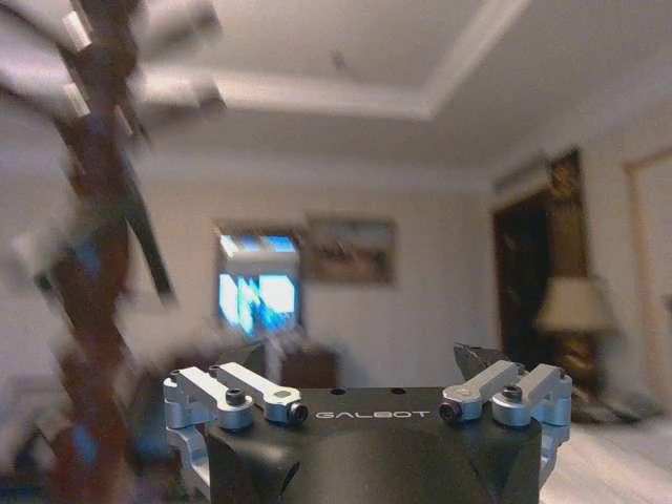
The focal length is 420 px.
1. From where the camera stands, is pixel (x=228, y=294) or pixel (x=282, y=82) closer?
pixel (x=282, y=82)
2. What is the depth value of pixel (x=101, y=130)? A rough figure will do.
about 0.5 meters
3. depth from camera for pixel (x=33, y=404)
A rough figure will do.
about 3.0 meters
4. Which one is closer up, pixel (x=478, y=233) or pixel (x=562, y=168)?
pixel (x=562, y=168)
